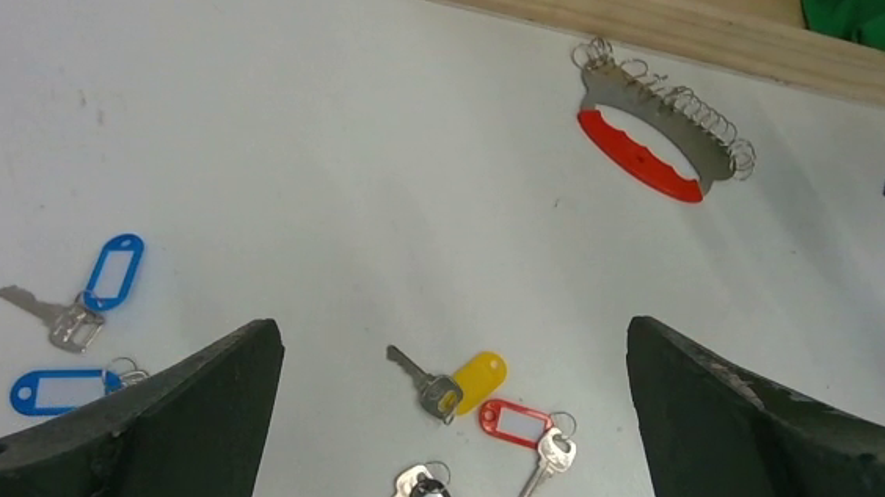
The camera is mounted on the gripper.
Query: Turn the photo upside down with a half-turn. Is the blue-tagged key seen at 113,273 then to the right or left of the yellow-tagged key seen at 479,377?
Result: right
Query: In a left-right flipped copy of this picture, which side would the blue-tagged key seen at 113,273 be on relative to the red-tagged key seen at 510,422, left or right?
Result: right
